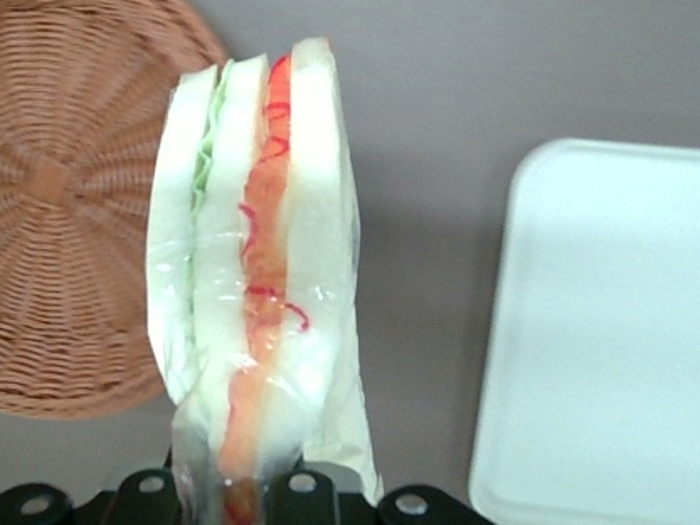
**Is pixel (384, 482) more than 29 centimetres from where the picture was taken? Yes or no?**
yes

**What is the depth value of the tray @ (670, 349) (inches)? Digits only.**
17.1

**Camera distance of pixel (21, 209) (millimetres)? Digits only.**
413

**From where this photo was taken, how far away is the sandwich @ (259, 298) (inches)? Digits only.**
5.4

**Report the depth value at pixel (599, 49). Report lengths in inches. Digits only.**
15.4

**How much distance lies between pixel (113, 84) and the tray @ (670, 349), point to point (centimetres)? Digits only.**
38.9

